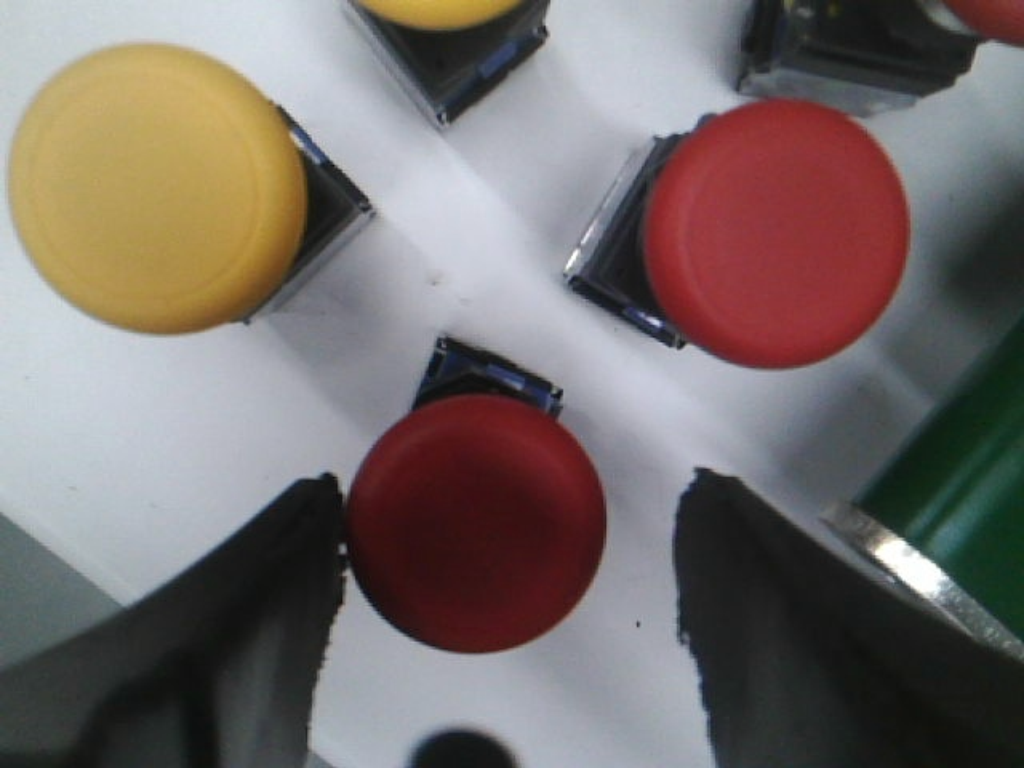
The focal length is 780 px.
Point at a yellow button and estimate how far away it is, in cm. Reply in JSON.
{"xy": [157, 180], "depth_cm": 10.3}
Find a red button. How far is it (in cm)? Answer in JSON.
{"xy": [776, 228], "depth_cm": 11.1}
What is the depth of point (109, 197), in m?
0.10
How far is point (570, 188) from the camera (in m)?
0.18
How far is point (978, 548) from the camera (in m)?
0.12
